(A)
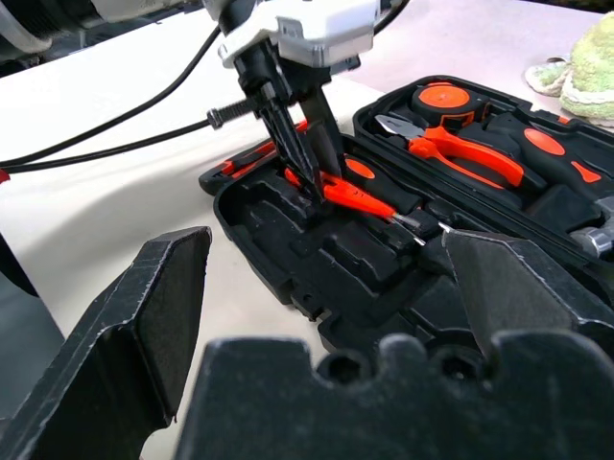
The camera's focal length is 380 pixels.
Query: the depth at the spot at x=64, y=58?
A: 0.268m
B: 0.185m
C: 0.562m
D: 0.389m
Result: C
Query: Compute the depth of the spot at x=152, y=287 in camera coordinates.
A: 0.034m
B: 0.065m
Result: B
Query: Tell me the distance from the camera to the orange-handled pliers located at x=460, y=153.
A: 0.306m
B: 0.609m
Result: A
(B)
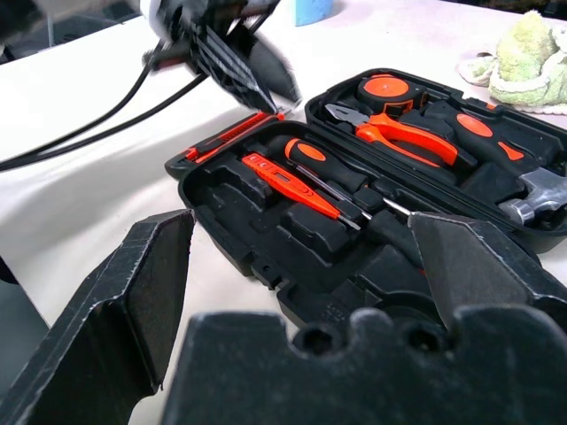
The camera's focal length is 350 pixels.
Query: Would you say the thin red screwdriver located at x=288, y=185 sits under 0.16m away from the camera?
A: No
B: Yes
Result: A
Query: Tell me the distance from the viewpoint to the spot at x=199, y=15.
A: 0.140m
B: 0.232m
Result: B
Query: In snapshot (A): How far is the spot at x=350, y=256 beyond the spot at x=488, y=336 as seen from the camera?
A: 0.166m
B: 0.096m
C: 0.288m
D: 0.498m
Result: A
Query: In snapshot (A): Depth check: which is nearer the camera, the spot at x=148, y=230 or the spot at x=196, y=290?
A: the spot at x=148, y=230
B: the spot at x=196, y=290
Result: B
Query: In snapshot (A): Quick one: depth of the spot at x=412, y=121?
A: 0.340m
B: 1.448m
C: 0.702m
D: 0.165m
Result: A
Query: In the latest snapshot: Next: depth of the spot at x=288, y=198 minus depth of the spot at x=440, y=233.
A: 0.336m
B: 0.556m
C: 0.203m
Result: C
